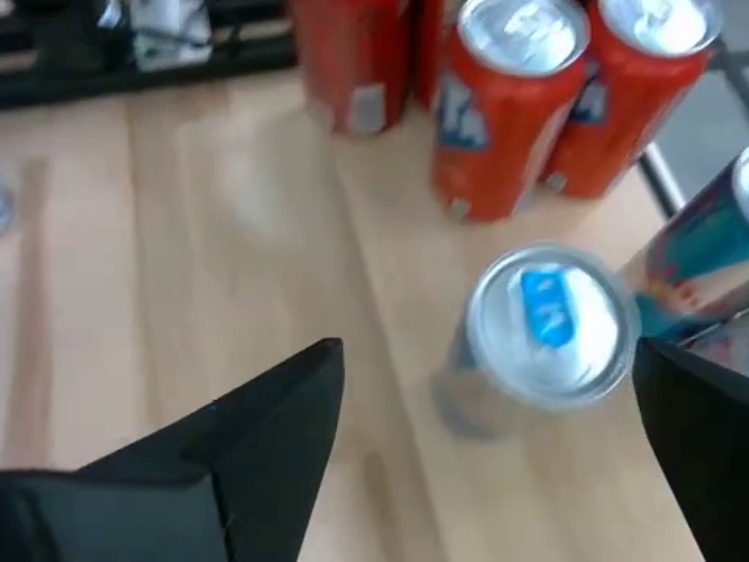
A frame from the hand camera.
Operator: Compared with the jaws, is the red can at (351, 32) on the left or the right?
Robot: left
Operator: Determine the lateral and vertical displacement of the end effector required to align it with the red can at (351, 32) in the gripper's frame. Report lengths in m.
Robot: left 0.059, then up 0.081
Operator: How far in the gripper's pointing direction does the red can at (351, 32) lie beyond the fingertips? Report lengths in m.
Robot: 0.178
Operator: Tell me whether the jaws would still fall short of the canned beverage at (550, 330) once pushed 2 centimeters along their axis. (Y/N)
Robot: Y
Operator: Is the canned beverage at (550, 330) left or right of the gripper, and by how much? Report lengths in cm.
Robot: right 1.9
